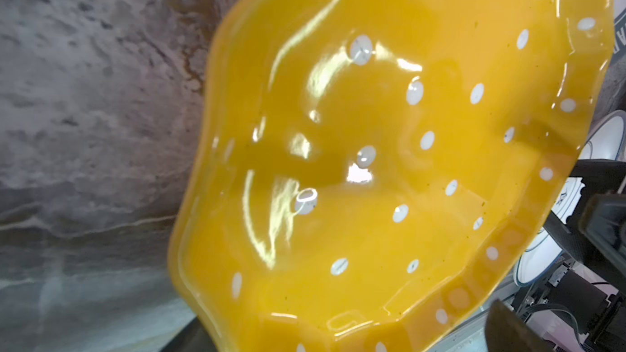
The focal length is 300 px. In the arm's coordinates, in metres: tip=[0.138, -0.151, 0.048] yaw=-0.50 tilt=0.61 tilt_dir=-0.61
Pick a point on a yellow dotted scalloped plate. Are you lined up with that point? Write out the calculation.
Yellow dotted scalloped plate: pixel (409, 61)
Spot straight below the gripper: (307, 254)
Gap right in the picture ≈ 0.045 m
Gap up in the picture ≈ 0.062 m
Picture right, in the arm's axes = (cos(yaw), sin(yaw)) = (cos(-0.50), sin(-0.50)) = (0.878, -0.479)
Picture up, in the arm's axes = (-sin(yaw), cos(yaw)) = (0.479, 0.878)
Move = gap right × picture right + gap up × picture up = 0.045 × (0.878, -0.479) + 0.062 × (0.479, 0.878) = (0.069, 0.033) m
New position = tip + move = (0.138, -0.151) + (0.069, 0.033) = (0.207, -0.118) m
Distance to move = √(0.069² + 0.033²) = 0.076 m
Lined up (within 0.02 m)? 0.076 ≥ 0.02, so no
